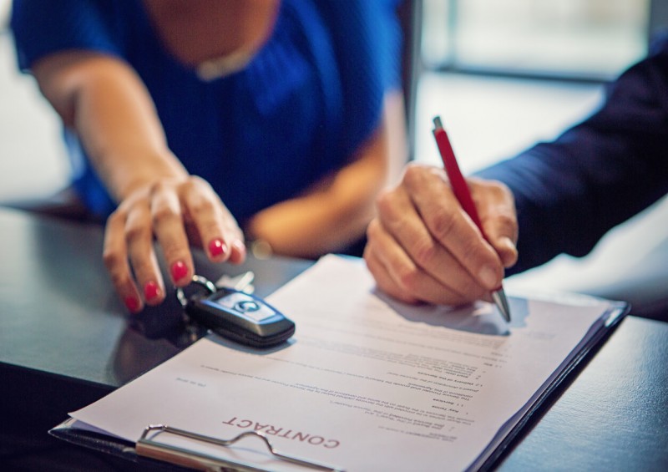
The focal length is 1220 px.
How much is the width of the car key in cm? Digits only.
2.8
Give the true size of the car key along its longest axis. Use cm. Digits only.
7.0
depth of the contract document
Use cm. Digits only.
65.2
